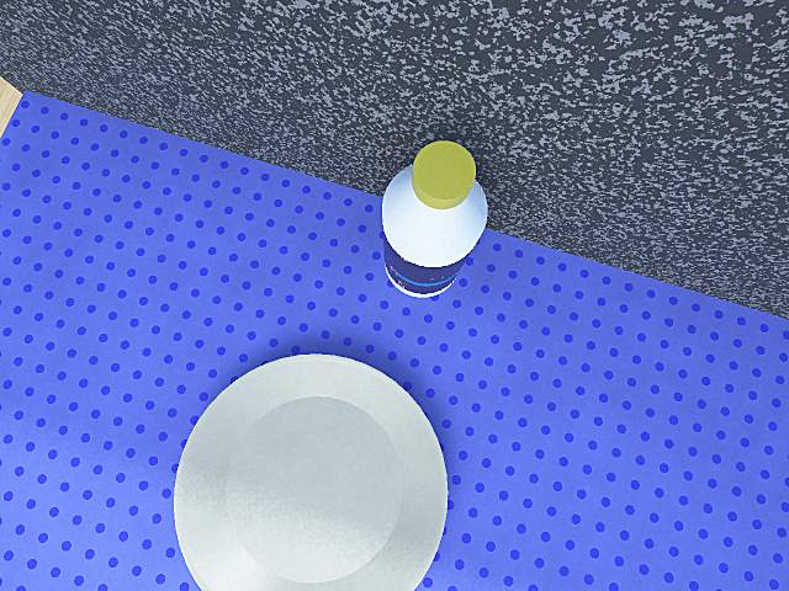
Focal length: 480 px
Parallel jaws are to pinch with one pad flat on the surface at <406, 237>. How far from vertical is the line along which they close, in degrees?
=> 62
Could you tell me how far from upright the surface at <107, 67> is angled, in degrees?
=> 0
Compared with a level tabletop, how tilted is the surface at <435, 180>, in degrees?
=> 0
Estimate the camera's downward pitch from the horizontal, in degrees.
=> 79
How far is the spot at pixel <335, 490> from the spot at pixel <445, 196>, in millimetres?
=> 238
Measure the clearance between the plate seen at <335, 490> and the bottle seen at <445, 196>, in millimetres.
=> 65
